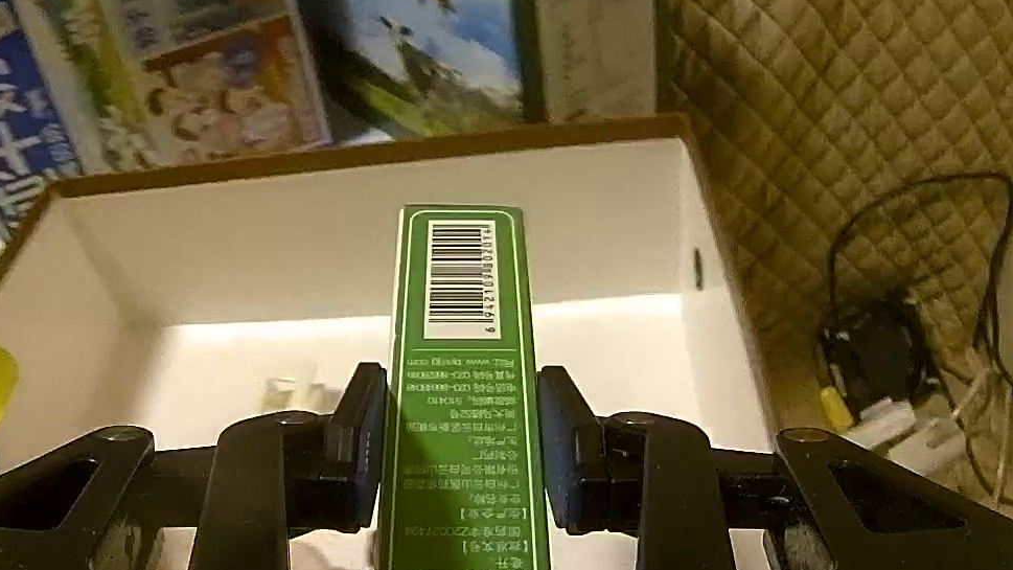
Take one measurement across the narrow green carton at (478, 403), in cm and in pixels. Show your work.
Physical size ≈ 2.3 cm
Opposite edges: (390, 403), (536, 403)
Apparent size = 536 − 390 = 146 px
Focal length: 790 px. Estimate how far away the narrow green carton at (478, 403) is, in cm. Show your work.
Depth = focal length × physical size ÷ apparent size = 790 × 2.3 ÷ 146 = 12.4 cm
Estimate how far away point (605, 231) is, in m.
0.400
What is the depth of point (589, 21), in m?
0.439
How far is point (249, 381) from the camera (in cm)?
42.4
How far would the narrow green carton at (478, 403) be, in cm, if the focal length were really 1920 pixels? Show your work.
Depth = focal length × physical size ÷ apparent size = 1920 × 2.3 ÷ 146 = 30.2 cm
